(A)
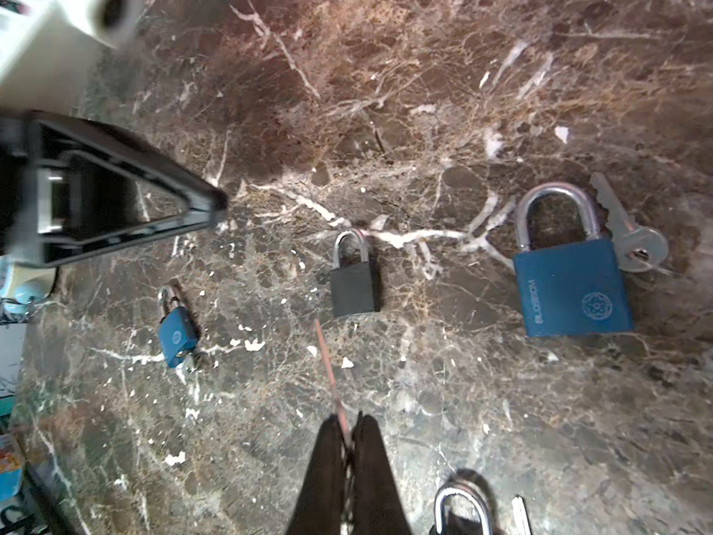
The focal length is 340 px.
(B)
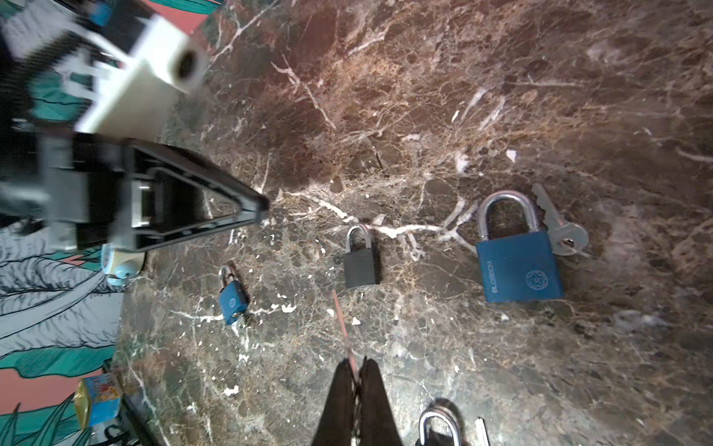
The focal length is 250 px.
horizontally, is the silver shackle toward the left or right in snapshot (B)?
right
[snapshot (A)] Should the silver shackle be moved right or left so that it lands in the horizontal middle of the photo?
left
